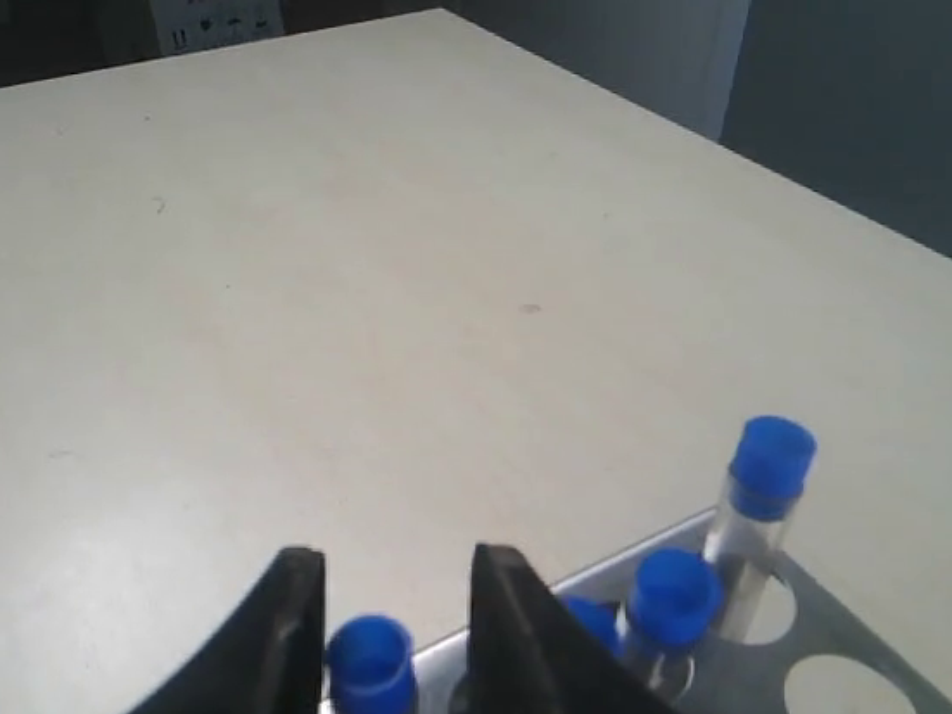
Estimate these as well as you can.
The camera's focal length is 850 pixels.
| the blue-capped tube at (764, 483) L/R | Right |
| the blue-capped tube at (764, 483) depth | 146mm |
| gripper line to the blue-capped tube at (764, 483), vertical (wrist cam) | Up 4mm |
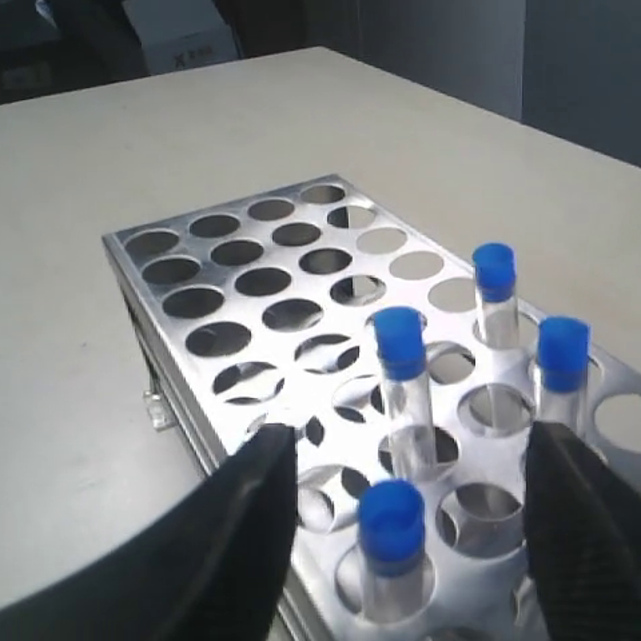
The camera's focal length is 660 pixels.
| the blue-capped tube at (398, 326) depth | 156mm |
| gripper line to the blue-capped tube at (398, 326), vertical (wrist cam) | Up 10mm |
